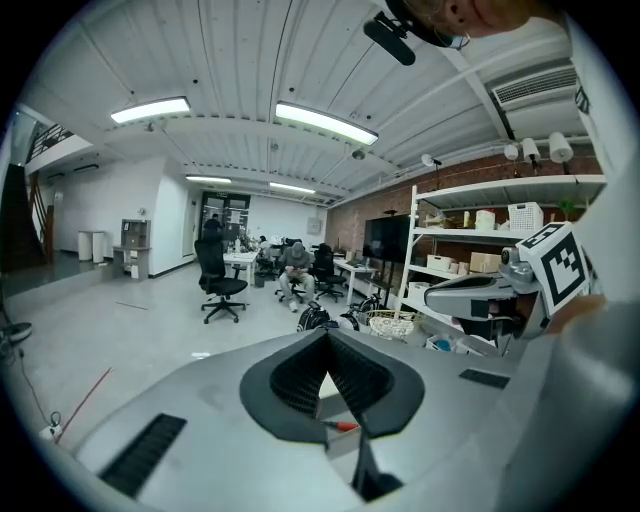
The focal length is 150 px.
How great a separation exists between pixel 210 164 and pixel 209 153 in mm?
609

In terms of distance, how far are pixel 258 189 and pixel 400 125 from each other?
4163 mm

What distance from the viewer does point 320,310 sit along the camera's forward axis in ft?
5.109

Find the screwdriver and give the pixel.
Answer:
(344, 426)

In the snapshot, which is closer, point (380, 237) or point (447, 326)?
point (447, 326)

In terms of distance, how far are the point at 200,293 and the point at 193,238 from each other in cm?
281.9

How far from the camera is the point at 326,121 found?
1246 millimetres

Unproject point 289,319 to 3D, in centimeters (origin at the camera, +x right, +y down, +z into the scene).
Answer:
(-45.0, 89.1, 194.7)

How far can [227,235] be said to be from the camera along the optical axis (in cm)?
443.8

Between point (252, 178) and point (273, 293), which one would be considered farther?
point (252, 178)

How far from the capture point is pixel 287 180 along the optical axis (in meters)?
3.630

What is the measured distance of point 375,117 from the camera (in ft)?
4.645

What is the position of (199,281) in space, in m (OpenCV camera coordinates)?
(-1.497, 0.330, 1.530)

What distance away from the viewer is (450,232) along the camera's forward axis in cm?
111.5

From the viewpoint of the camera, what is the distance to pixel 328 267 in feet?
10.165

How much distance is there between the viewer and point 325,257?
3.184m

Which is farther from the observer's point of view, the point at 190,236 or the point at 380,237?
the point at 190,236

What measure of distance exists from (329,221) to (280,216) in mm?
1674
